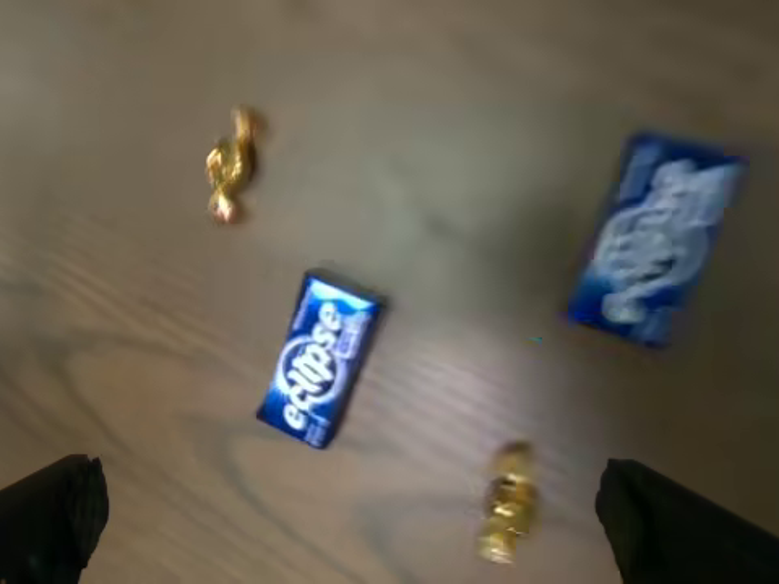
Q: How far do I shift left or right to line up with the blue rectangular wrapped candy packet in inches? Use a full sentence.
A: The lateral shift required before the jaws line up with the blue rectangular wrapped candy packet is 1.3 inches to the left.
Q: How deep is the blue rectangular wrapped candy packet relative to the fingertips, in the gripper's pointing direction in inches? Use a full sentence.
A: For the fingertips to be even with the blue rectangular wrapped candy packet, the arm must advance 6.0 inches.
